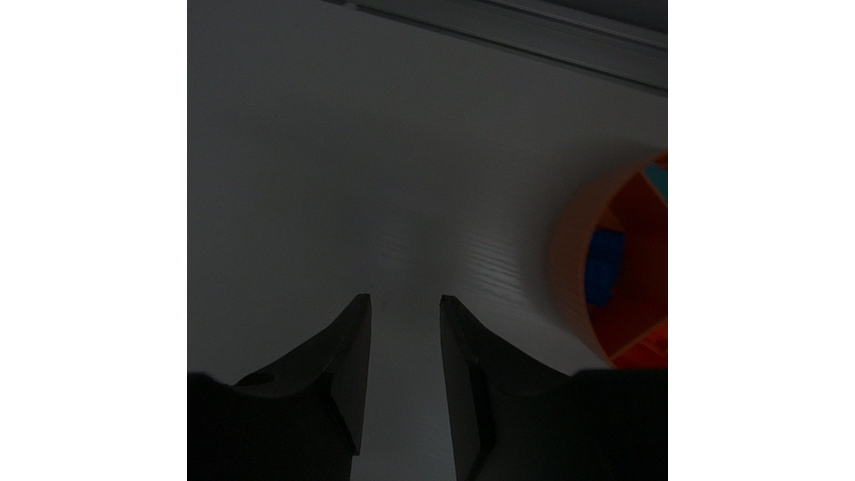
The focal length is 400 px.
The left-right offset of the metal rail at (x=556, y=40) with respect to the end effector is 11.5 centimeters to the right.
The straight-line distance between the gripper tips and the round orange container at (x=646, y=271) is 15.8 centimeters.
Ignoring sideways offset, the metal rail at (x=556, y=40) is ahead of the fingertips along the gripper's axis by 23.3 centimeters.
